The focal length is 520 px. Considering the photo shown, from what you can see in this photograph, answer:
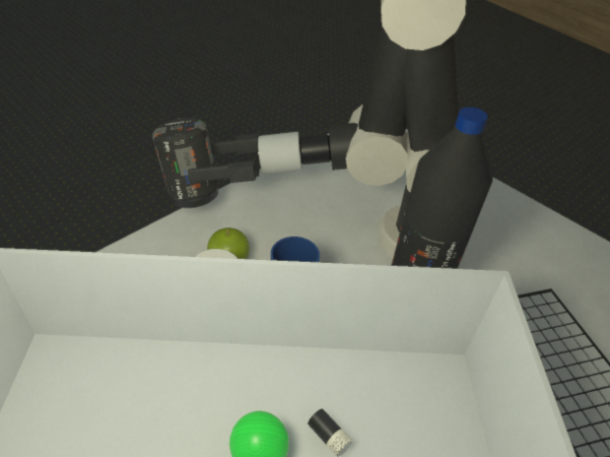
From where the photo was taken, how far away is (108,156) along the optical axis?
2.047 meters

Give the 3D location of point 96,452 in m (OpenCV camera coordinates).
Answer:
(-0.242, 0.260, 0.589)

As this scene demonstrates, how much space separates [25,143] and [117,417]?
71.90 inches

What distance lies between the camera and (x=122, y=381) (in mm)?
653

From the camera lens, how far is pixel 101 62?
8.516 feet

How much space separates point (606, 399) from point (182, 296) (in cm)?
54.1

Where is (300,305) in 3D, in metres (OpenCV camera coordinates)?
(-0.007, 0.096, 0.643)

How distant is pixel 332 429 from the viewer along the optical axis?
60.2cm

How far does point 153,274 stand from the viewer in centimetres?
60.3

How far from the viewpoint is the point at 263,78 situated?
2556 millimetres

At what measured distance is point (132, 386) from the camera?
65.0 cm

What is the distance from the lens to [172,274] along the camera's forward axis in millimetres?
603

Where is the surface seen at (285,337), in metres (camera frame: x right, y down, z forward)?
(-0.027, 0.146, 0.692)

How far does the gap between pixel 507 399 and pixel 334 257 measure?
337mm

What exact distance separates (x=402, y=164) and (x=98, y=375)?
19.82 inches

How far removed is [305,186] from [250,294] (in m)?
0.369

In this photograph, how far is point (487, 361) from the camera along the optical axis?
2.093ft
